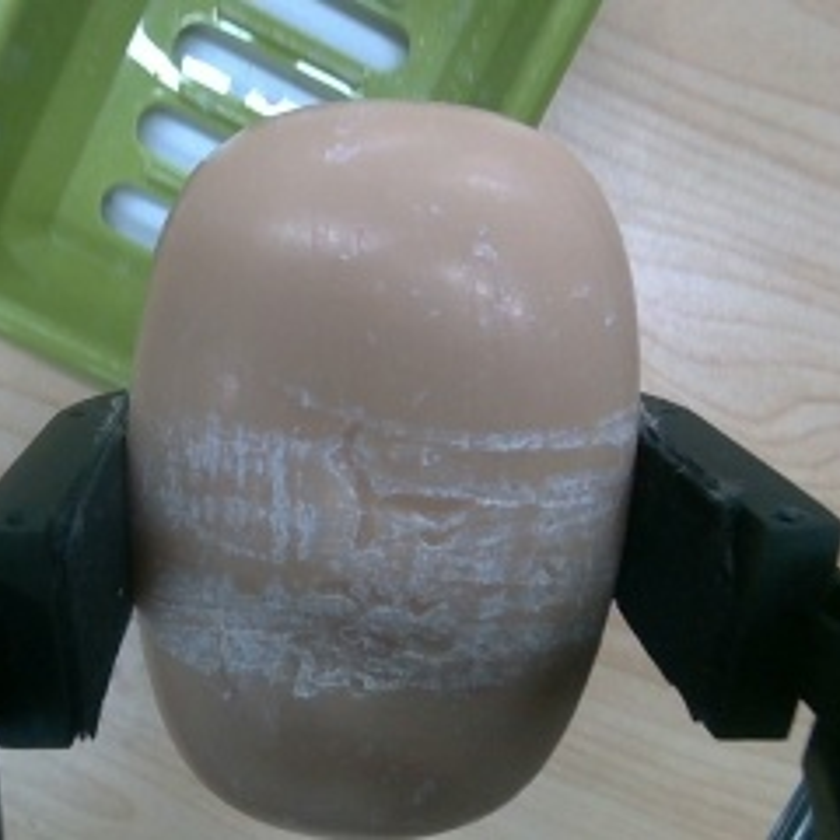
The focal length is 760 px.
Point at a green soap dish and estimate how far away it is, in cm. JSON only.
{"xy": [96, 96], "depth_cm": 14.7}
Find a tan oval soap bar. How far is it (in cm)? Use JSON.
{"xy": [383, 400], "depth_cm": 6.4}
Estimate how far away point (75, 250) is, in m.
0.154
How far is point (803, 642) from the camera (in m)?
0.069
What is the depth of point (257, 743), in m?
0.076
